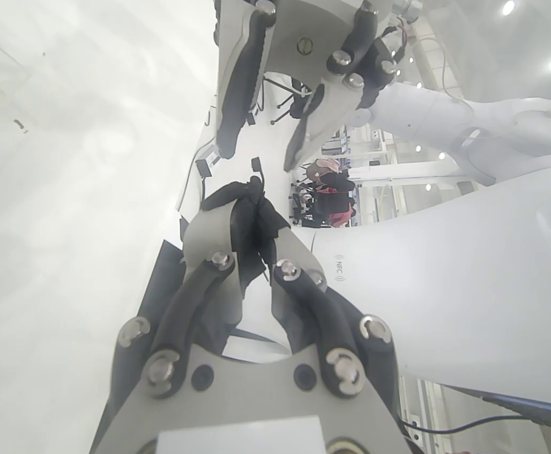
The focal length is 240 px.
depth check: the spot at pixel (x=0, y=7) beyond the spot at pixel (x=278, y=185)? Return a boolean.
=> False
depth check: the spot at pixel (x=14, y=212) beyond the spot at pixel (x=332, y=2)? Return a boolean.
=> True
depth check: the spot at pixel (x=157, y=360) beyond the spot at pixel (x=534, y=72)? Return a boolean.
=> False
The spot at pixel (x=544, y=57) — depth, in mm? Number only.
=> 3411
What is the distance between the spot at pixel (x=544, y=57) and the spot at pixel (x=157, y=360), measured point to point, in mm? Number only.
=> 5609
